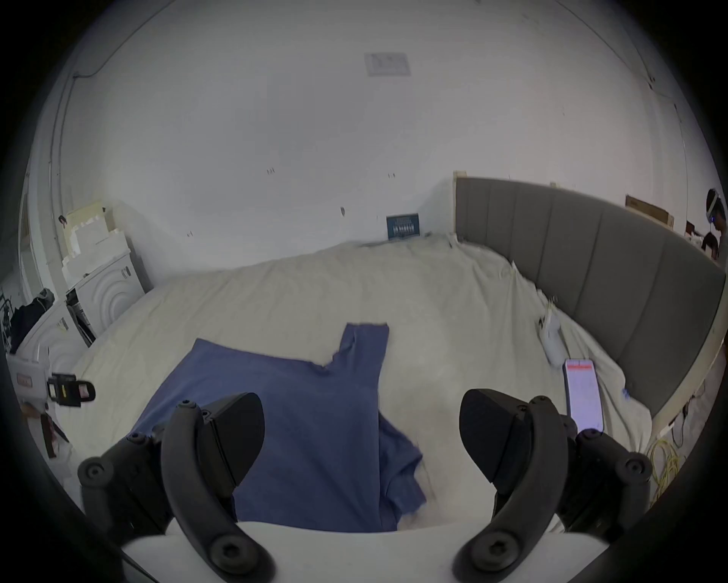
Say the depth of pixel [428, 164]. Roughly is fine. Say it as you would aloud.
Thirty-eight inches
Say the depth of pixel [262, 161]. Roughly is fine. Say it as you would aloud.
Thirty-five inches
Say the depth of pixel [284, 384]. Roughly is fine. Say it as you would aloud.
Fifteen inches
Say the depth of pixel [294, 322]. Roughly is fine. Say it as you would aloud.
Twenty-one inches
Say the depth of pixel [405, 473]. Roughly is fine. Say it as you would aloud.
Nine inches
